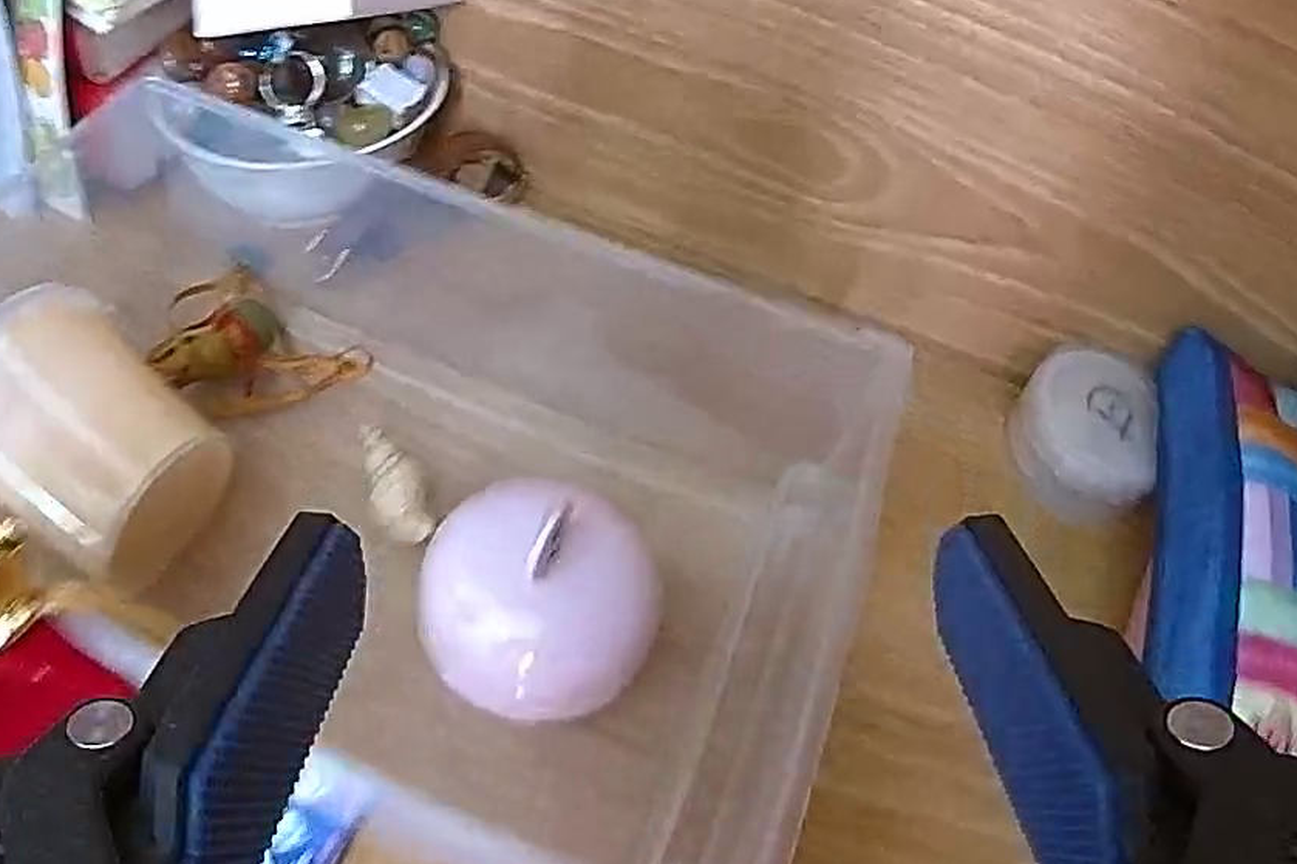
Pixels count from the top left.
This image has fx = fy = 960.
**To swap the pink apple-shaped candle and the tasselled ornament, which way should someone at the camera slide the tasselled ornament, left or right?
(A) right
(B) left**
A

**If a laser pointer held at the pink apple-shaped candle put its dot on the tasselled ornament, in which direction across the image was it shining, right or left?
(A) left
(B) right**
A

